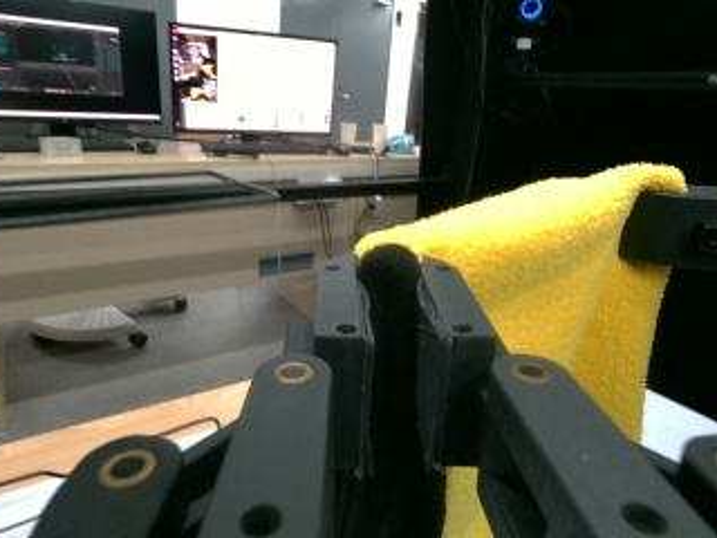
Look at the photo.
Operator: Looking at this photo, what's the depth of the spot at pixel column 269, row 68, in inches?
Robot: Somewhere near 69.6 inches.
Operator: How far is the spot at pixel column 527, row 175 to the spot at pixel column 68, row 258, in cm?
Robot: That's roughly 138.6 centimeters.
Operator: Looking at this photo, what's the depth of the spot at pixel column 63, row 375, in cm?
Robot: It's roughly 158.6 centimeters from the lens.
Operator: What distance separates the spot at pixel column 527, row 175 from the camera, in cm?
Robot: I'd estimate 156.3 centimeters.
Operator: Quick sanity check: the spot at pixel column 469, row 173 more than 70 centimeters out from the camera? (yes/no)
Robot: yes
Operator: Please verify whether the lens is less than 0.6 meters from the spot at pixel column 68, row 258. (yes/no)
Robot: no
